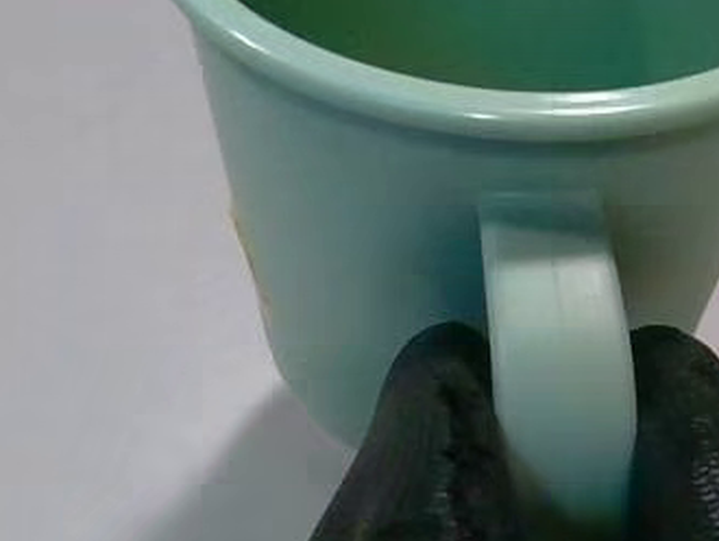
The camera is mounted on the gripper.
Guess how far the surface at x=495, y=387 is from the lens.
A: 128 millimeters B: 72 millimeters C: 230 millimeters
B: 72 millimeters
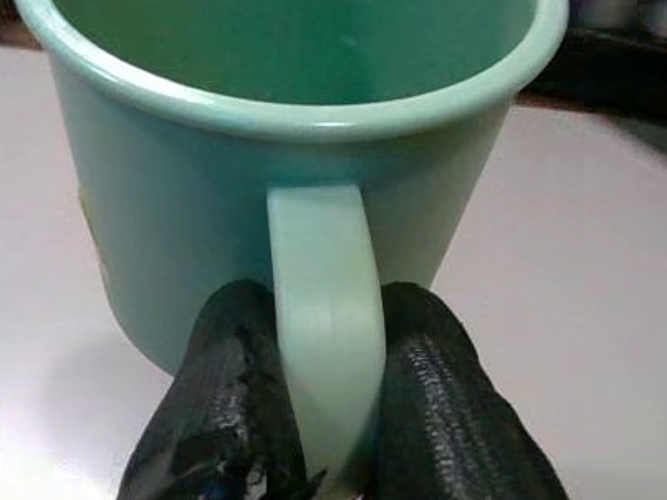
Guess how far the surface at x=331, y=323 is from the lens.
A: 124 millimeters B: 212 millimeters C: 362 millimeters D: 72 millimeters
D: 72 millimeters
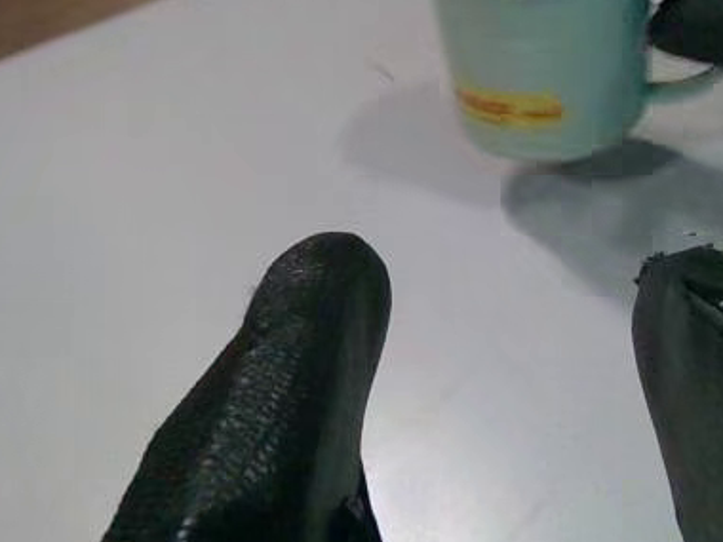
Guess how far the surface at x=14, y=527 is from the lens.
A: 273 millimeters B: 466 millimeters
A: 273 millimeters
